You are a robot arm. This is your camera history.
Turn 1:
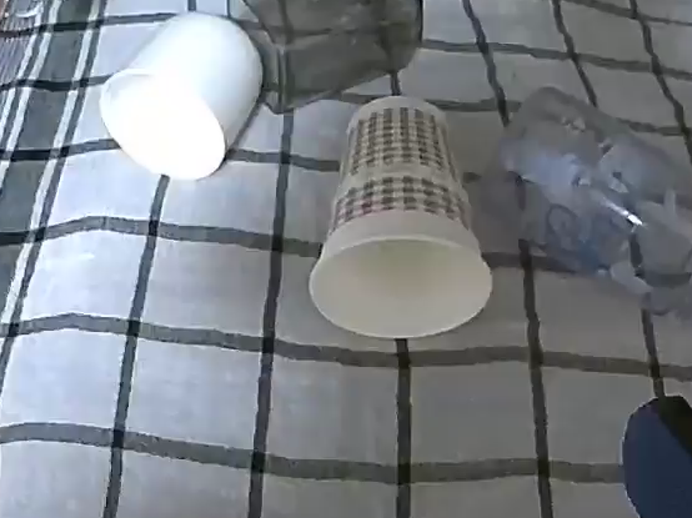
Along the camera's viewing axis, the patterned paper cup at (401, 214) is 302 mm out.
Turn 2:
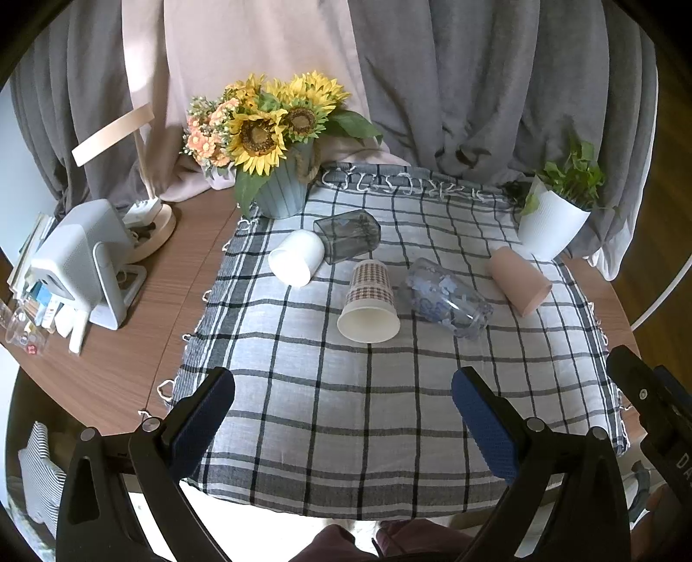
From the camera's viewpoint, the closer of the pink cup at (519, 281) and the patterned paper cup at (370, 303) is the patterned paper cup.
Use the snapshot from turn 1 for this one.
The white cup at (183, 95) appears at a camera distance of 356 mm.
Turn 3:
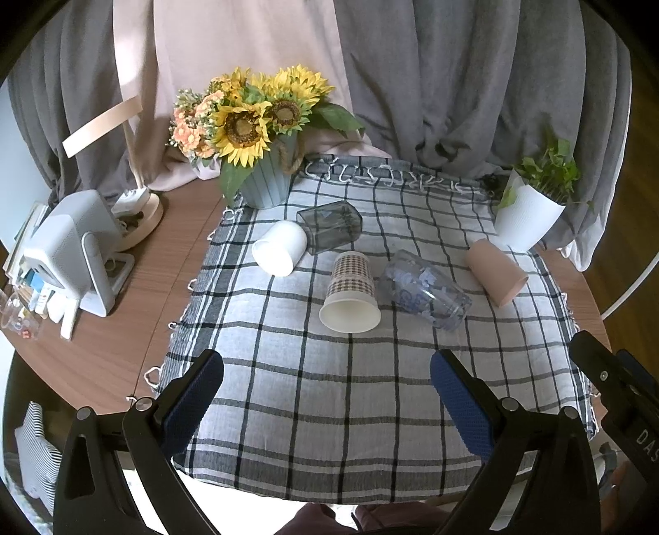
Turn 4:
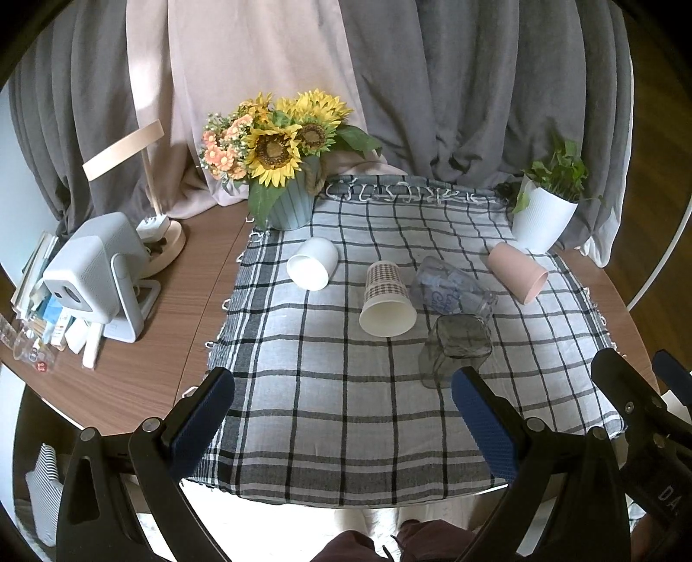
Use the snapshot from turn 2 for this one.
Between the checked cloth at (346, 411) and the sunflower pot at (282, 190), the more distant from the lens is the sunflower pot.
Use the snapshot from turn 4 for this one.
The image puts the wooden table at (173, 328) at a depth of 381 mm.
